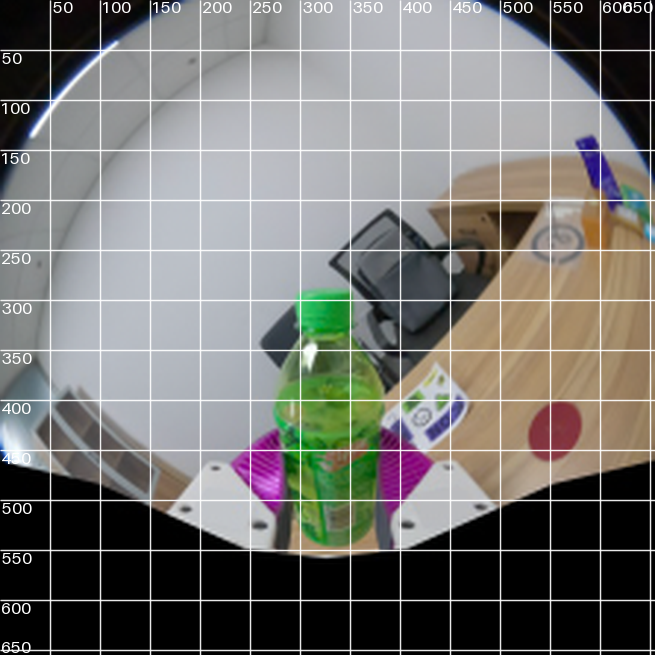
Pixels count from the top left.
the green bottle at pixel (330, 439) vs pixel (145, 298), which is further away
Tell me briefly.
Pixel (145, 298) sits farther back.

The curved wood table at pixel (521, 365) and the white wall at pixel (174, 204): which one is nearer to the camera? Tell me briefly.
I'd say the curved wood table.

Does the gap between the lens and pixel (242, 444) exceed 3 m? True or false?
false

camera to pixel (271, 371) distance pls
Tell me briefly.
Somewhere near 1.65 m.

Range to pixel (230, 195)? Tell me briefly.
Pixel (230, 195) sits about 1.27 m away.

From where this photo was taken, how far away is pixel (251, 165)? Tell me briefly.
Somewhere near 1.23 m.

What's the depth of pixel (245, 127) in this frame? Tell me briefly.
I'd say 1.13 m.

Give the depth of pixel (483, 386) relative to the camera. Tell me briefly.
The camera is 0.36 m from pixel (483, 386).

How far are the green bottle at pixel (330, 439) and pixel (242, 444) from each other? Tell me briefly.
That's roughly 2.05 m.

